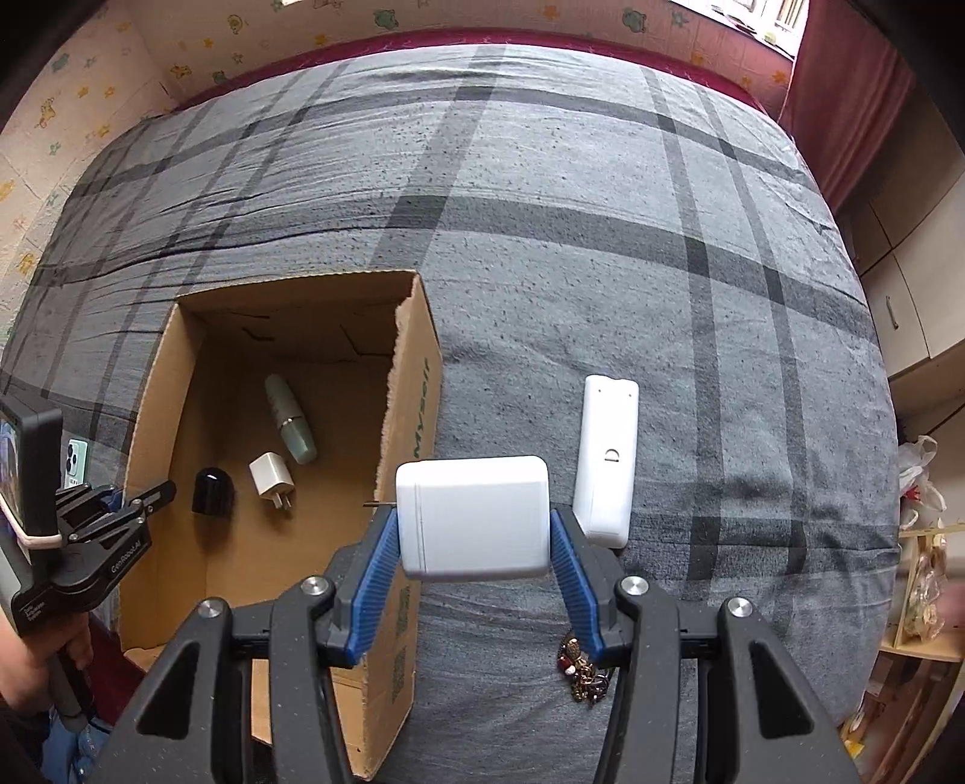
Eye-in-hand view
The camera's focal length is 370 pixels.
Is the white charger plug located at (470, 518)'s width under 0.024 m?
no
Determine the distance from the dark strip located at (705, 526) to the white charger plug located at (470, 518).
0.243 m
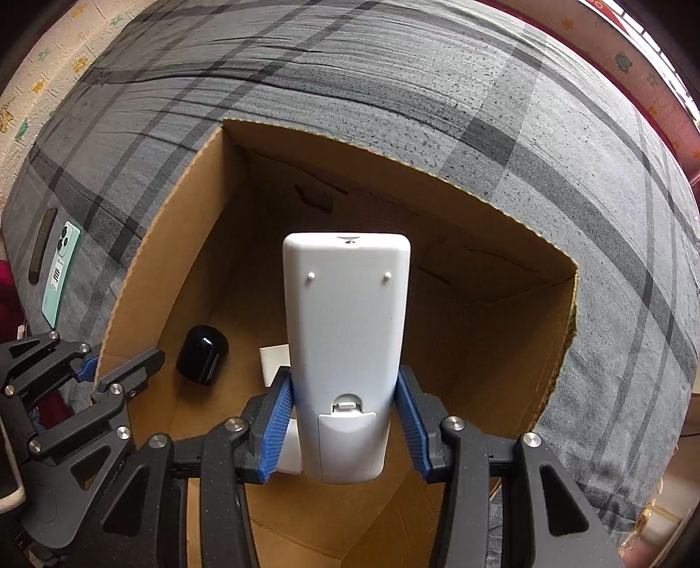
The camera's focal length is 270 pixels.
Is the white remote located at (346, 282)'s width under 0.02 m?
no
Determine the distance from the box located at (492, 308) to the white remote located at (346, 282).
0.149 m
